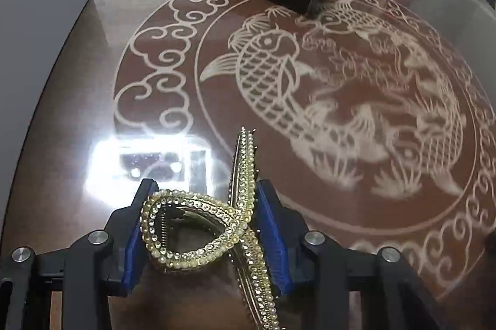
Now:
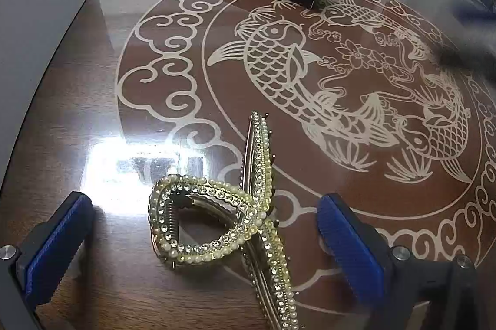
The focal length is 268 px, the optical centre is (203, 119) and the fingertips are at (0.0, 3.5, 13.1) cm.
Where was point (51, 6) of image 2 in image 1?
[48, 21]
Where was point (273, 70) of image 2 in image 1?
[264, 83]
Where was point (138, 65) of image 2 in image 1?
[133, 81]
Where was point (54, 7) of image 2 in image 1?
[51, 21]
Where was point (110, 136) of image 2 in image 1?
[108, 154]
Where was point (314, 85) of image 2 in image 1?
[305, 98]
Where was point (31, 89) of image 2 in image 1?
[32, 104]
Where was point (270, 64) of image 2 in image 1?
[262, 77]
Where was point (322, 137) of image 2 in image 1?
[310, 152]
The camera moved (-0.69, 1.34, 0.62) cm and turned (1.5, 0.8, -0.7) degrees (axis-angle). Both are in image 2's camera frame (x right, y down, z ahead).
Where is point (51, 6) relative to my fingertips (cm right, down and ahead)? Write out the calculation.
Same point in image 1: (48, 21)
Lens distortion: too large to triangulate
Depth ≈ 16.7 cm
Right of the camera ≈ -11.5 cm
Down from the camera ≈ -8.6 cm
From the fingertips = (right, down, depth) − fingertips = (-11.5, -8.6, 16.7) − (0.0, 3.5, 13.1) = (-11.5, -12.1, 3.6) cm
Between the fingers? no
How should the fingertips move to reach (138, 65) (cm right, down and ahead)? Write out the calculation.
Same point in image 1: (133, 81)
Lens distortion: small
Corrected for the turn = (133, 81) rotated by (-1.5, -0.8, 0.7) degrees = (130, 87)
Shift in y = 87 − 65 = 22 px
Pixels from centre = 87 − 119 = -32 px
Depth = (focal length × move down − pixels from centre × move ahead) / shift = (268 × 1.34 − (-32) × 0.62) / 22 = (359.12 − (-19.84)) / 22 = 378.96 / 22 = 17.2 cm
Right of the camera ≈ -4.3 cm
Down from the camera ≈ -3.6 cm
From the fingertips = (right, down, depth) − fingertips = (-4.3, -3.6, 17.2) − (0.0, 3.5, 13.1) = (-4.3, -7.1, 4.1) cm
Between the fingers? no
